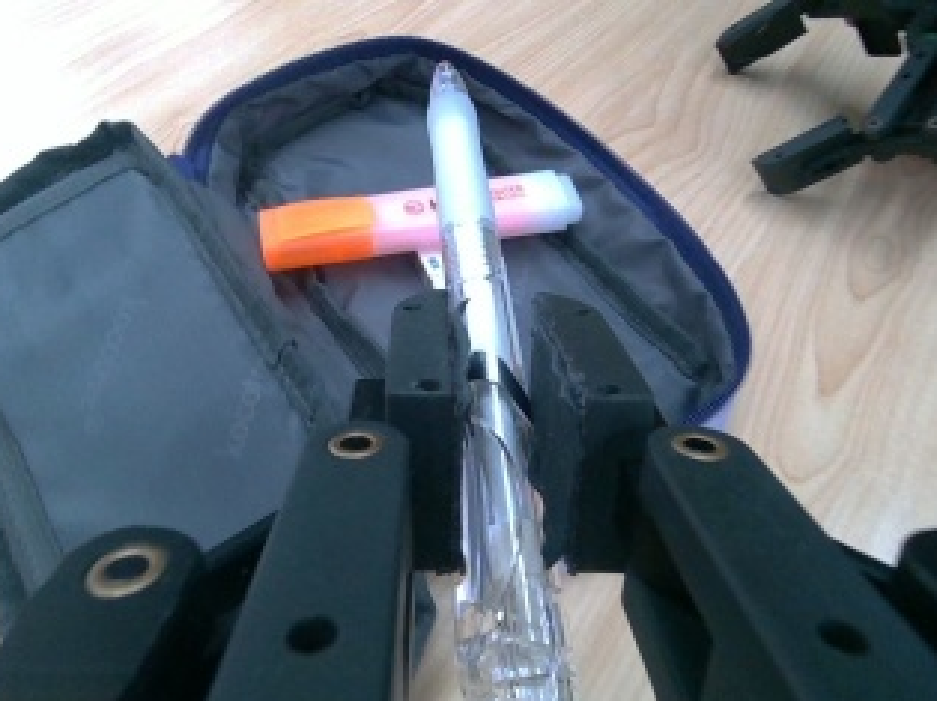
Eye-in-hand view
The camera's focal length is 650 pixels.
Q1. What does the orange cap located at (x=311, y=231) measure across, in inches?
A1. The orange cap located at (x=311, y=231): about 0.9 inches.

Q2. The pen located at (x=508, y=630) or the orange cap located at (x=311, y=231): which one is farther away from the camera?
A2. The orange cap, by depth.

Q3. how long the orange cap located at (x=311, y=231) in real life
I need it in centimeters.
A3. About 4.1 centimeters, I think.

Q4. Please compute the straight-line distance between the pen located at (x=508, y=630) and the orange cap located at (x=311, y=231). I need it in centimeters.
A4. Roughly 17.5 centimeters in a straight line.

